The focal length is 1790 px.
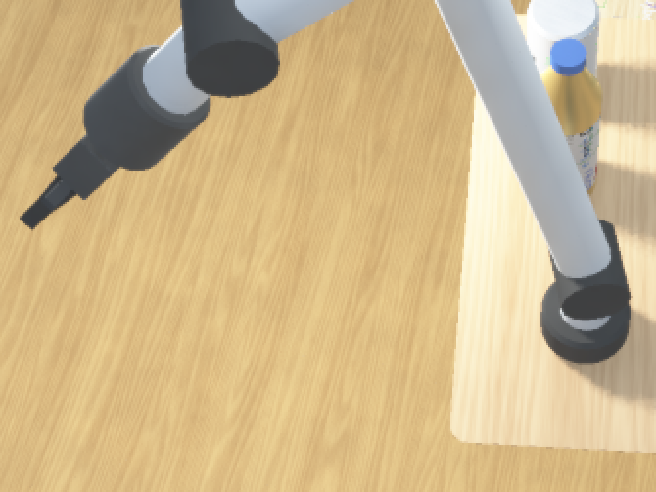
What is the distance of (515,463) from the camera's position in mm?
2286

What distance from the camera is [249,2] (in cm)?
112.9

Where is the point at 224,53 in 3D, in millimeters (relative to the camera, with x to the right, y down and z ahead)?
(-65, -121, 1128)

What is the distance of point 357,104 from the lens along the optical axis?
2596mm

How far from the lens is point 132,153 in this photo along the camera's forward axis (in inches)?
47.96

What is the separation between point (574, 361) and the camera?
1.566 metres

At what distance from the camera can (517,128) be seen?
1.273 m

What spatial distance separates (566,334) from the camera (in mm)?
1547

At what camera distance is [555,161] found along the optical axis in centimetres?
132.2

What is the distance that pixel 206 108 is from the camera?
121.6cm

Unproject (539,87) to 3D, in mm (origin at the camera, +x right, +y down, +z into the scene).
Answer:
(149, -112, 1256)
